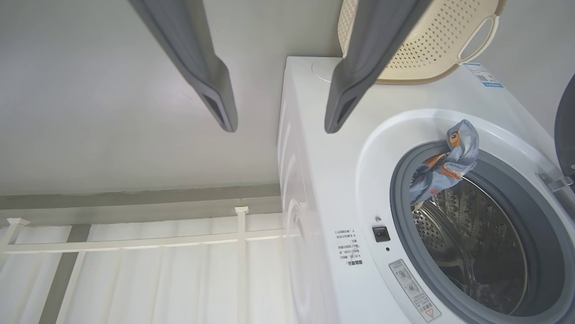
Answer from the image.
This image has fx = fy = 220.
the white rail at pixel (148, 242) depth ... 113 cm
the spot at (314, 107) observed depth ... 46 cm
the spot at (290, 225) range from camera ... 61 cm
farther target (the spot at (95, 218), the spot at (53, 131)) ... the spot at (95, 218)
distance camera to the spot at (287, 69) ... 55 cm
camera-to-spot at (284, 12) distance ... 50 cm
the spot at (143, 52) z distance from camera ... 53 cm
